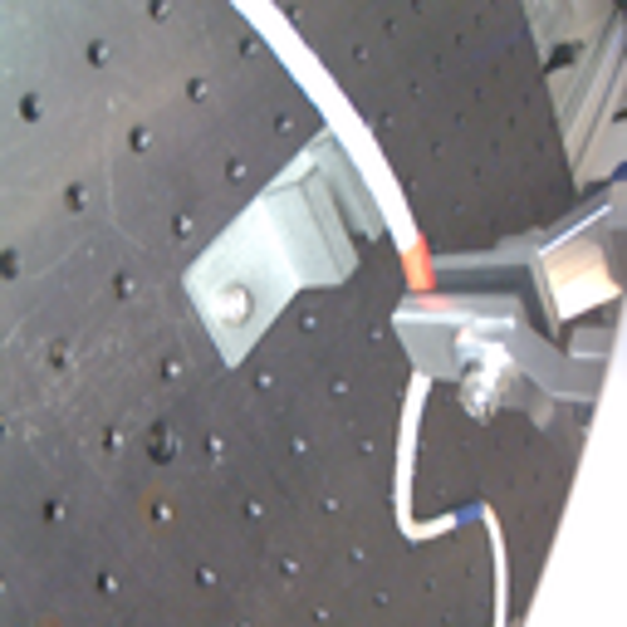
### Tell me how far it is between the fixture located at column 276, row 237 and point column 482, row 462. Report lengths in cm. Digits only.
15.5

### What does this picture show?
A white cable with coloured bands passes through a grey metal clamp, near a bent metal bracket fastened to a dark board full of holes.

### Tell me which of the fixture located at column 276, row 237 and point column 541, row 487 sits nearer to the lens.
fixture located at column 276, row 237

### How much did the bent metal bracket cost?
Can't tell from the photo.

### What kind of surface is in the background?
It is a dark, scratched panel with rows of evenly spaced holes.

